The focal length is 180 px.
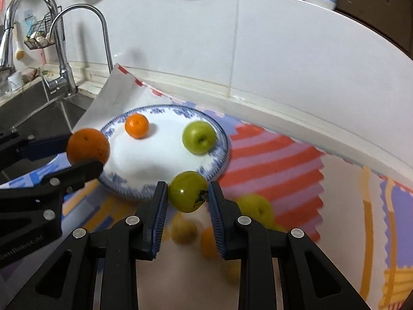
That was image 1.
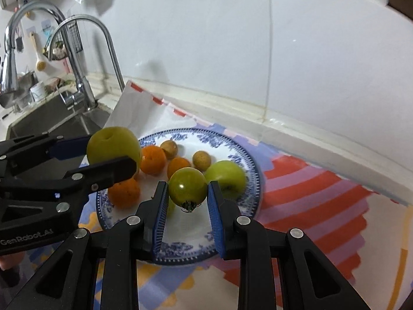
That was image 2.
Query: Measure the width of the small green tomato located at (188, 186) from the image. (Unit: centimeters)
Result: 2.7 centimetres
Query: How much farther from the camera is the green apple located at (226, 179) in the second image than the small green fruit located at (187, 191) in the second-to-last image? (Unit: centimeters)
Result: 6.8 centimetres
